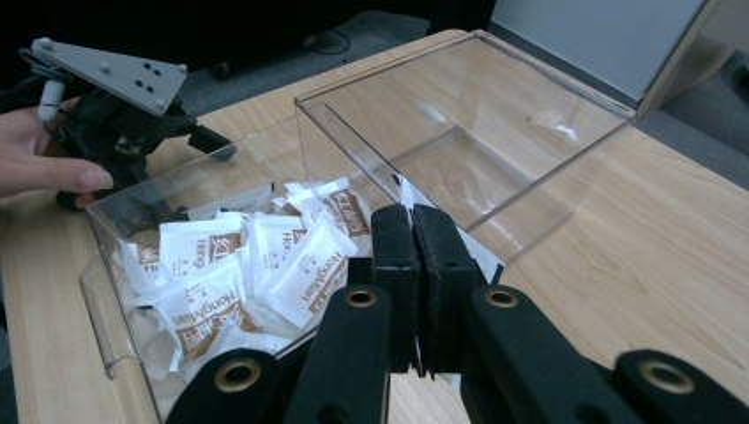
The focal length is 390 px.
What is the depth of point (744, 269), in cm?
31.8
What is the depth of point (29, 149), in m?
0.272
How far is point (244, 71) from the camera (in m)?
1.615
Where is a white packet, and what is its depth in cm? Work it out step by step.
Position in the image: (297, 294)
Edges: (280, 313), (342, 233)
Apparent size = √((342 − 280)² + (313 − 233)²) = 101 px
Physical size ≈ 6.5 cm
Distance from the camera = focal length × physical size / apparent size = 390 × 6.5 / 101 = 25.1 cm
